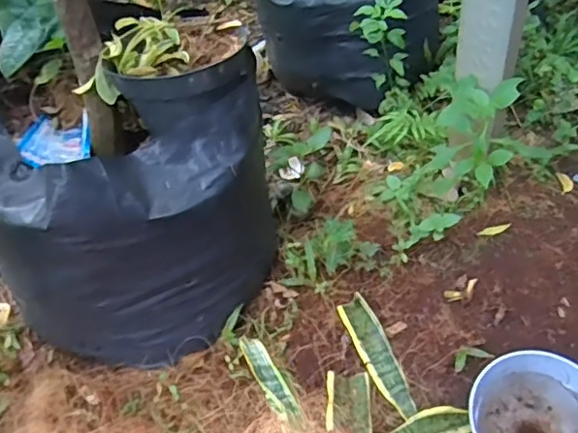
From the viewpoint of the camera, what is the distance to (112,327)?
0.684 metres

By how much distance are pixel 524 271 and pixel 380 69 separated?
403mm

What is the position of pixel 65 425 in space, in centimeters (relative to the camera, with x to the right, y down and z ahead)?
(-25.0, 23.6, 67.2)

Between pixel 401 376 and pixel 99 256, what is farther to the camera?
pixel 401 376

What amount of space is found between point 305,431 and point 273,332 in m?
0.323

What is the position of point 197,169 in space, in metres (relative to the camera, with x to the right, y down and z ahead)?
(-0.094, -0.049, 0.603)

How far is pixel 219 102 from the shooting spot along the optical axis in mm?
586

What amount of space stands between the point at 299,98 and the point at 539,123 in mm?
440

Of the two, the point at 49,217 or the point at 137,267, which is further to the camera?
the point at 137,267

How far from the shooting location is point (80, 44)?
59.0 centimetres

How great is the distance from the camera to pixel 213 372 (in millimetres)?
716

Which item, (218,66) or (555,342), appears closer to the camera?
(218,66)

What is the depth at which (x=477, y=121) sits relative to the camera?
75.8 cm

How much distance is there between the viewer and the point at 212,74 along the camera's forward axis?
1.868ft

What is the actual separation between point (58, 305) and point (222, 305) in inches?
7.35

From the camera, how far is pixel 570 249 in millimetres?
800

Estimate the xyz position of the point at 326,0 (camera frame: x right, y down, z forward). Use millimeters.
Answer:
(60, -344, 909)

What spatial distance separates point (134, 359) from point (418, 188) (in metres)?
0.472

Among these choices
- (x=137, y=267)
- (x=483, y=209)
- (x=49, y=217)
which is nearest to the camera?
(x=49, y=217)

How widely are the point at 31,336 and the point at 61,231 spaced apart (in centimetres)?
30.1

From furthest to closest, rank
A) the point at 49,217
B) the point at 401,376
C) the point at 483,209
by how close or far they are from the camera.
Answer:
the point at 483,209
the point at 401,376
the point at 49,217

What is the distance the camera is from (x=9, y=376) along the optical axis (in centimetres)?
74.7

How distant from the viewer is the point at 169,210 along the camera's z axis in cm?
57.4
